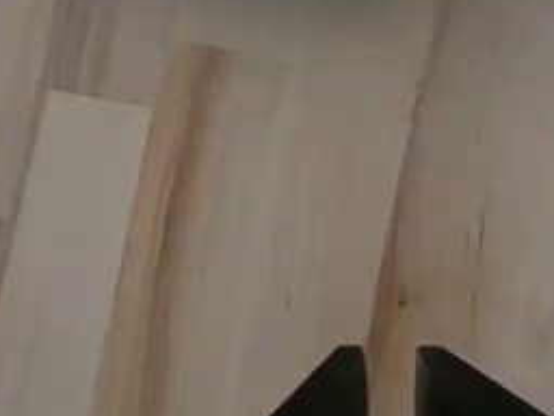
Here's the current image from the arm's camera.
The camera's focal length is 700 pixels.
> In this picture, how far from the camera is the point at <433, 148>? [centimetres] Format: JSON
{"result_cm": 24.3}
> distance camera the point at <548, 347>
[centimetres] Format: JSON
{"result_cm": 23.0}
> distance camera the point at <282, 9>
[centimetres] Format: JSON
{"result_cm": 25.8}
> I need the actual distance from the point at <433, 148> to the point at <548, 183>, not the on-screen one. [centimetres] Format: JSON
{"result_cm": 4.1}
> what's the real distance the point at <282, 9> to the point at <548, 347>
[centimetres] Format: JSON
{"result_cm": 15.1}
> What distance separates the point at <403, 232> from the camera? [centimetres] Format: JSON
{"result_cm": 24.2}
